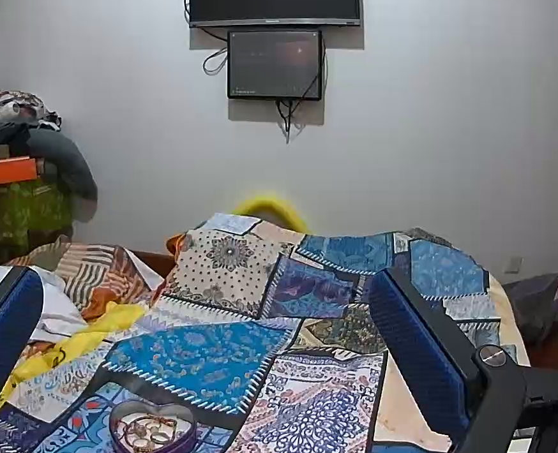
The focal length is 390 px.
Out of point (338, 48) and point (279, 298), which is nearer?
point (279, 298)

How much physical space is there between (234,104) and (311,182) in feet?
1.57

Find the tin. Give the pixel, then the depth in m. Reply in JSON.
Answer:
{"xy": [152, 434], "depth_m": 0.386}

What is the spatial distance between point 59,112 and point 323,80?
1.34 meters

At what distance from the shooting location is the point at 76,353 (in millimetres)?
607

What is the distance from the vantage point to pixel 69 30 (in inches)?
63.90

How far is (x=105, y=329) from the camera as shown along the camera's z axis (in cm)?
69.6

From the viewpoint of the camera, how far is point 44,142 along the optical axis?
1520 millimetres

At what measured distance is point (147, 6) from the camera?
5.097 ft

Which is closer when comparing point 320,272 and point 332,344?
point 332,344

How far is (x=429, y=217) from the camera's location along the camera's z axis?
5.584 feet

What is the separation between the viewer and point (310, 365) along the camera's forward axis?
56.4 cm

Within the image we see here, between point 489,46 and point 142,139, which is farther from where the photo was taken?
point 142,139

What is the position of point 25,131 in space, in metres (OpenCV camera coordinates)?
(-1.129, -0.403, 1.465)

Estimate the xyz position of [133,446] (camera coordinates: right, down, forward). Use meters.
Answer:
(-0.142, 0.248, 0.363)

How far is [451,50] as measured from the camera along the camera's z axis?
4.807ft

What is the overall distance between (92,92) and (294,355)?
1691mm

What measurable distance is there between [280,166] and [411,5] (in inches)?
36.35
